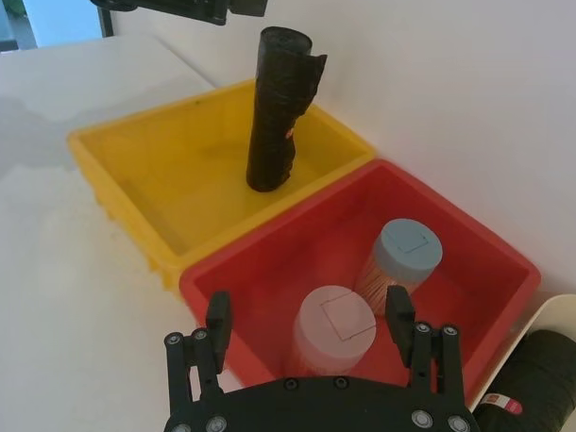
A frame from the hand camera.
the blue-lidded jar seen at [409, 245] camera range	0.291 metres.
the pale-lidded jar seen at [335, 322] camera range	0.241 metres.
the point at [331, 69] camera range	0.426 metres.
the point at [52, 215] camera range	0.373 metres.
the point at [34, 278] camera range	0.330 metres.
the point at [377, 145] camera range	0.421 metres.
